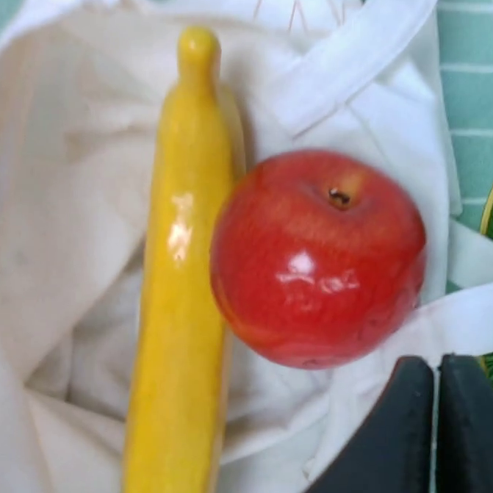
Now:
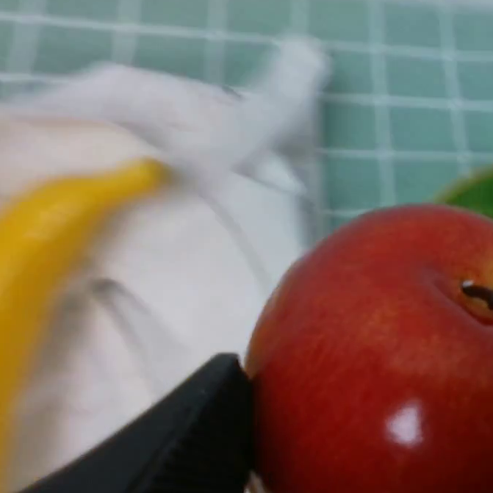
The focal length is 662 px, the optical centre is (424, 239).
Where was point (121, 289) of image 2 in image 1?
hidden
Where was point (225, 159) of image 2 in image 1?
[364, 68]
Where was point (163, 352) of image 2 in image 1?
hidden
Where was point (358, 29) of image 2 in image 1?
out of view
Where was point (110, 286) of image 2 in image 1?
hidden
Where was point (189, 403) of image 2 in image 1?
on the gripper
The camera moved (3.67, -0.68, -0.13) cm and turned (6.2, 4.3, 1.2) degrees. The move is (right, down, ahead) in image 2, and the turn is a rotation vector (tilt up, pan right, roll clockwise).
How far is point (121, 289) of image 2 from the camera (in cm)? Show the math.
In image 1: hidden, so can't triangulate
Estimated depth ≈ 28.0 cm
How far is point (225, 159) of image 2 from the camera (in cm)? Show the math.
In image 1: (364, 68)
Lens distortion: small
Corrected for the turn = (364, 68) rotated by (-6.2, -4.3, -1.2) degrees = (312, 143)
Shift in x = 312 - 225 = 87 px
Pixels from centre = 312 - 424 = -112 px
Depth = (focal length · move right - pixels from centre · move ahead) / shift = (662 · 3.67 - (-112) · (-0.13)) / 87 = (2429.54 - 14.56) / 87 = 2414.98 / 87 = 27.8 cm
